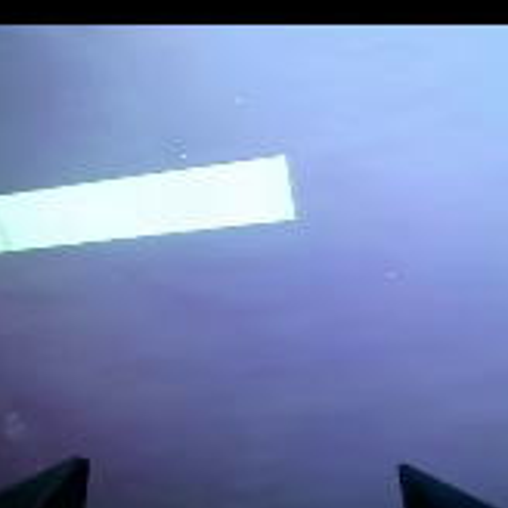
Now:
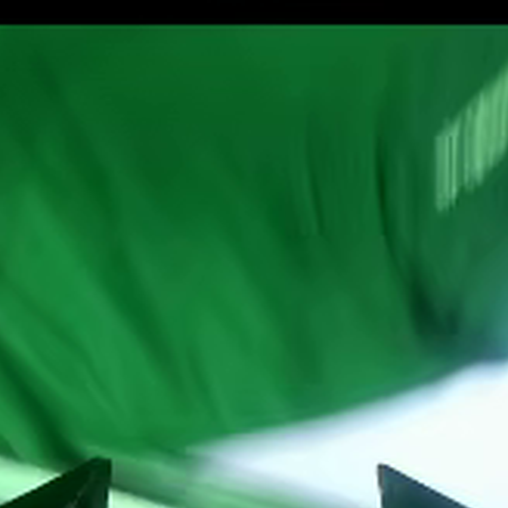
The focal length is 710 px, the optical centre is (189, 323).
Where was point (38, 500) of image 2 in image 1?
on the gripper
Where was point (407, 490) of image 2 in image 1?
on the gripper
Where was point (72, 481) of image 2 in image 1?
on the gripper
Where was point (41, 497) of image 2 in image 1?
on the gripper
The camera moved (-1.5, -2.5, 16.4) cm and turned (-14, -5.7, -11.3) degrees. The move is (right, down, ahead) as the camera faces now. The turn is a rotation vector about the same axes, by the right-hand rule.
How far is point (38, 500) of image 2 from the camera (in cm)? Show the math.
Same point in image 1: it moves with the camera, so can't triangulate
Depth ≈ 13.4 cm
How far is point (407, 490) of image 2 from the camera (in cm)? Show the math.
Same point in image 1: it moves with the camera, so can't triangulate
Depth ≈ 14.4 cm
